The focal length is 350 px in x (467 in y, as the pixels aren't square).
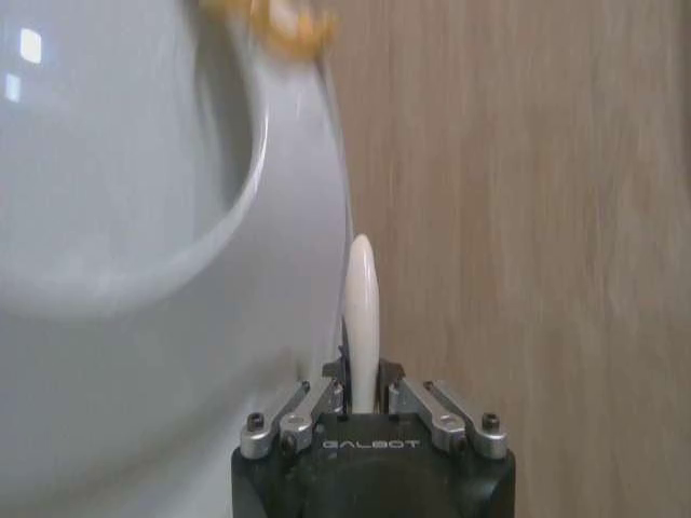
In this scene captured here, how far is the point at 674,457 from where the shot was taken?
34.0 cm

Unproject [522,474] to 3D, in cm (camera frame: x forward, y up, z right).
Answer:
(41.7, -18.9, 21.1)

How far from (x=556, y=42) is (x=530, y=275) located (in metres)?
0.21

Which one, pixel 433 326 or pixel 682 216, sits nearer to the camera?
pixel 682 216

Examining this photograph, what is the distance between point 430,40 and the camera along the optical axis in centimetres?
51.1

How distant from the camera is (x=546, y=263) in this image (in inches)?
16.18

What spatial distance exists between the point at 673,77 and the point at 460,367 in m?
0.33

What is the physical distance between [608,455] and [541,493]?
77mm

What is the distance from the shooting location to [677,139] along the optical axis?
353 mm

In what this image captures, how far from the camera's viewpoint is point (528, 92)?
0.43 m

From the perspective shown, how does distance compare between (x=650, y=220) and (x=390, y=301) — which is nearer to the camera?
(x=650, y=220)

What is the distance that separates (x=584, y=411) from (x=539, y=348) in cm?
6.6

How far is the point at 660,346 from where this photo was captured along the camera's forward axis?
13.80 inches

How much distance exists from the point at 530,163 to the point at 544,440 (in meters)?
0.25

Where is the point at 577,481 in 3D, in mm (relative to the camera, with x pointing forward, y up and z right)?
(382, -180, 255)

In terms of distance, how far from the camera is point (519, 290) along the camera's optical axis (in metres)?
0.43

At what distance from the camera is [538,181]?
421 millimetres

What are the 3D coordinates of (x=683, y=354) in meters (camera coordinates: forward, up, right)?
(0.341, -0.067, 0.333)

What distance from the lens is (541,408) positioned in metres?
0.41

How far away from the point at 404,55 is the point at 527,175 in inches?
9.09

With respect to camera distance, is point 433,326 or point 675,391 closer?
point 675,391
